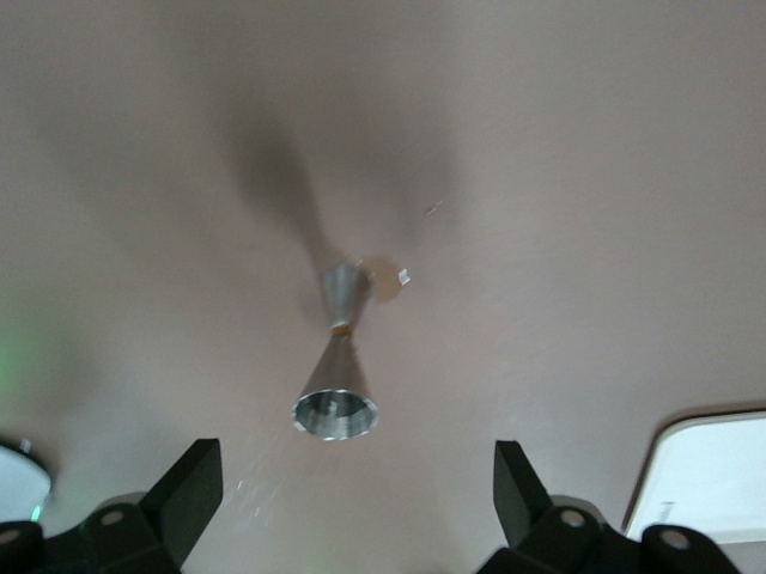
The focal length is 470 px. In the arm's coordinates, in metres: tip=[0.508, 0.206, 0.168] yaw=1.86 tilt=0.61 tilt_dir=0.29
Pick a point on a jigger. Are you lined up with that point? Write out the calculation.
Jigger: pixel (338, 377)
Where the gripper would land if lowered straight down: (368, 210)
Error right in the picture ~ -0.016 m
Error up in the picture ~ -0.047 m
Picture right, in the arm's axes = (cos(yaw), sin(yaw)) = (cos(1.86), sin(1.86)) = (-0.285, 0.958)
Picture up, in the arm's axes = (-sin(yaw), cos(yaw)) = (-0.958, -0.285)
Move = error right * picture right + error up * picture up = -0.016 * (-0.285, 0.958) + (-0.047) * (-0.958, -0.285) = (0.050, -0.002) m
Target = tip + move = (0.508, 0.206) + (0.050, -0.002) = (0.558, 0.204) m
Length of the move = sqrt(0.050**2 + (-0.002)**2) = 0.050 m
Lined up (within 0.02 m)? 0.050 >= 0.02, so no
